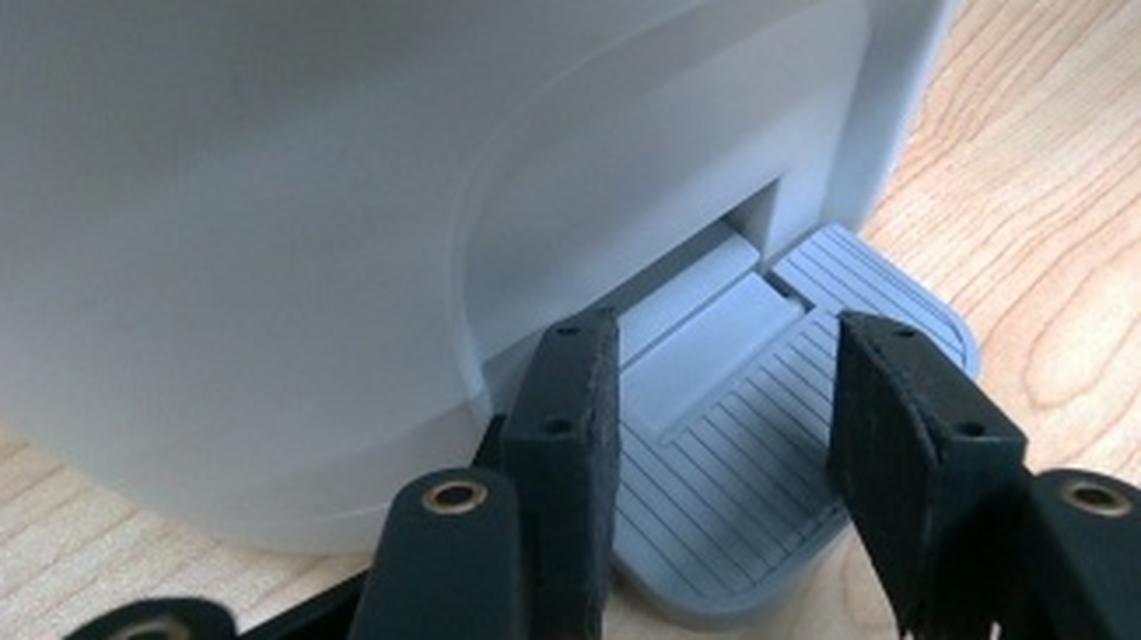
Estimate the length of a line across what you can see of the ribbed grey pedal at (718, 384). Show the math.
True size ≈ 3.7 cm
Edge pixels: (631, 310), (825, 476)
Size in pixels = √((825 − 631)² + (476 − 310)²) = 255 px
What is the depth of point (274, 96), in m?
0.048
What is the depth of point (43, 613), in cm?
10.9
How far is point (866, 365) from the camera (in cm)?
8.6
